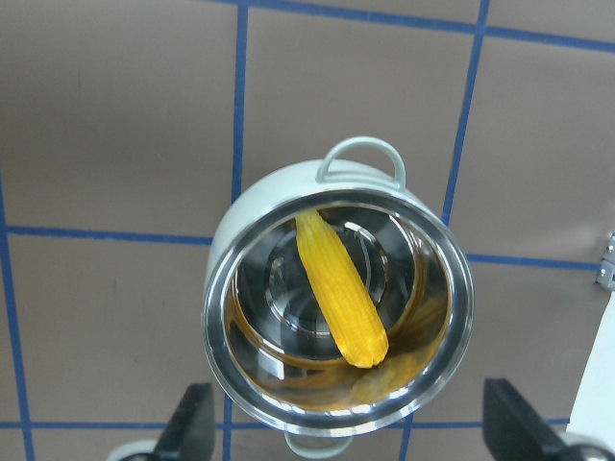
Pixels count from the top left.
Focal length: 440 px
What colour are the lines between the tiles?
The lines between the tiles are blue.
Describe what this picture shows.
A shiny metal pot with a yellow corn cob inside sits on a tiled surface, with dark, blurry gripper tips at the bottom edge.
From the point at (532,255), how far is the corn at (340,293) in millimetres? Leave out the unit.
263
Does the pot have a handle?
Yes, the pot has a loop handle on its side.
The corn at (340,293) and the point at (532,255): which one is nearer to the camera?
corn at (340,293)
